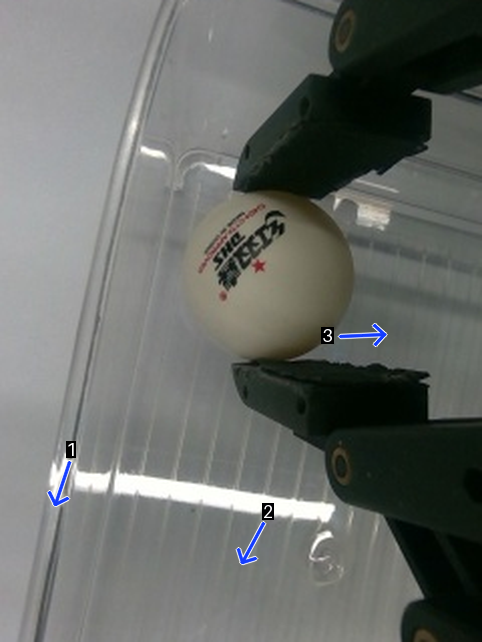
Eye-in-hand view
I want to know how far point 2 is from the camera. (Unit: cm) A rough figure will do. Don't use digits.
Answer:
Sixteen centimetres
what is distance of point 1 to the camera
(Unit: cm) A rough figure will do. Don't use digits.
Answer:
Fifteen centimetres
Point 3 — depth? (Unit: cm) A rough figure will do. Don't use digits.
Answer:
Seventeen centimetres
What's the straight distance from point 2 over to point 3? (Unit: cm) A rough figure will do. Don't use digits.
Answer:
Ten centimetres
